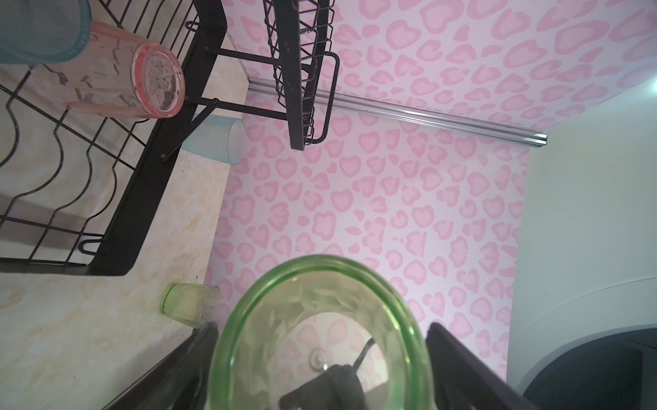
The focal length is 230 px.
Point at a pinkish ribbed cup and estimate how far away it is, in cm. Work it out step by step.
Position in the image: (117, 71)
Edge pixels: (102, 115), (117, 27)
Size in the image = √((117 − 102)² + (115 − 27)²) = 89 px
Real size ≈ 7.8 cm
Depth = focal length × real size ÷ size in the image = 230 × 7.8 ÷ 89 = 20.2 cm
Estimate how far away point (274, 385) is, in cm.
8.6
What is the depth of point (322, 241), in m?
0.729
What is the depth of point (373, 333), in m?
0.092
